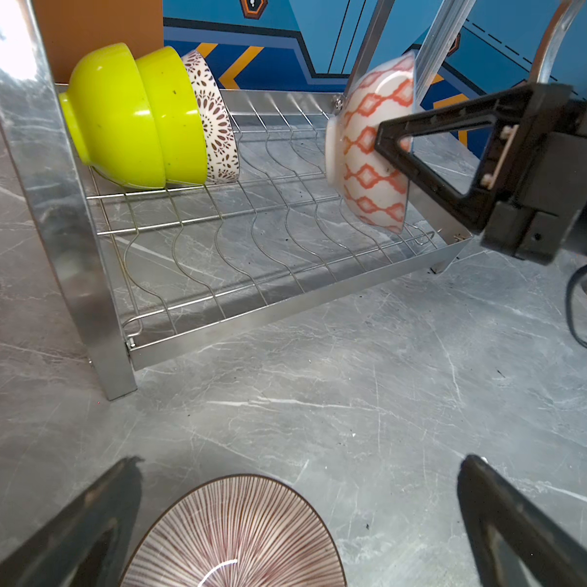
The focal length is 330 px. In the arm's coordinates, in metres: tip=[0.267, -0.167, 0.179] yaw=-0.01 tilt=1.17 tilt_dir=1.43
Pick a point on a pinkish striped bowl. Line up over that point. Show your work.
Pinkish striped bowl: pixel (239, 533)
Where the gripper would land: (236, 524)
Offset right in the picture ≈ 0.003 m
Offset up in the picture ≈ -0.004 m
Picture right, in the arm's axes = (cos(yaw), sin(yaw)) = (cos(-0.01), sin(-0.01)) = (1.000, -0.010)
Picture up, in the arm's axes = (-sin(yaw), cos(yaw)) = (0.010, 1.000)
Move = offset right · picture right + offset up · picture up = 0.003 · (1.000, -0.010) + (-0.004) · (0.010, 1.000) = (0.003, -0.004) m
Target = tip + move = (0.267, -0.167) + (0.003, -0.004) = (0.270, -0.171) m
Distance to move = √(0.003² + (-0.004)²) = 0.005 m
Already lined up (within 0.02 m)? 0.005 < 0.02, so yes
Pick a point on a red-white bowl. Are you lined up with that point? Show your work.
Red-white bowl: pixel (371, 147)
Where the gripper would land: (236, 524)
Offset right in the picture ≈ 0.045 m
Offset up in the picture ≈ 0.177 m
Picture right, in the arm's axes = (cos(yaw), sin(yaw)) = (cos(-0.01), sin(-0.01)) = (1.000, -0.010)
Picture up, in the arm's axes = (-sin(yaw), cos(yaw)) = (0.010, 1.000)
Move = offset right · picture right + offset up · picture up = 0.045 · (1.000, -0.010) + 0.177 · (0.010, 1.000) = (0.047, 0.177) m
Target = tip + move = (0.267, -0.167) + (0.047, 0.177) = (0.314, 0.010) m
Distance to move = √(0.047² + 0.177²) = 0.183 m
Lined up (within 0.02 m)? 0.183 ≥ 0.02, so no
